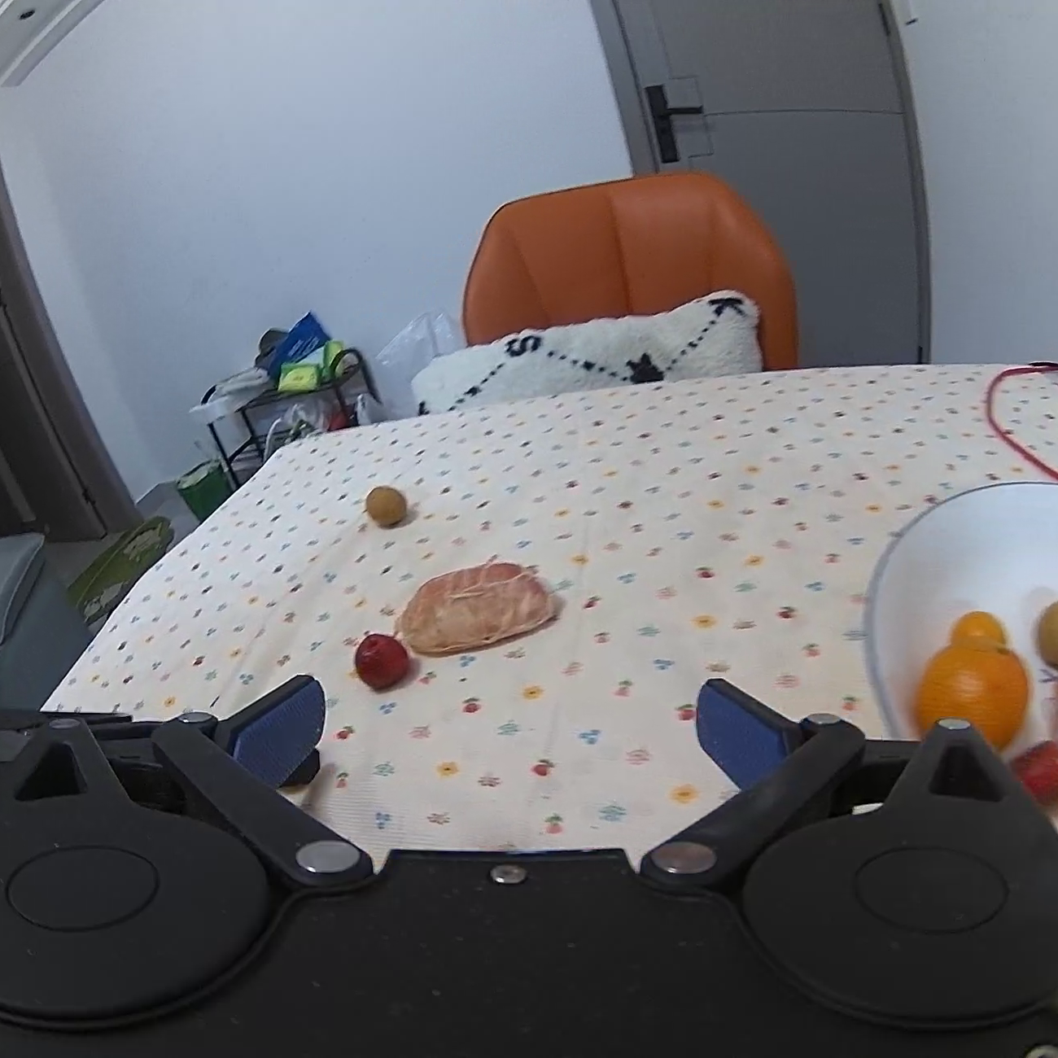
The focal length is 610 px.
- The red fruit at (382, 659) stays where it is. Does the white bowl at (922, 561) need to be moved left or right to reach it?
A: right
B: left
- B
- width of the red fruit at (382, 659) more than 0.6 inches?
A: Yes
B: No
- A
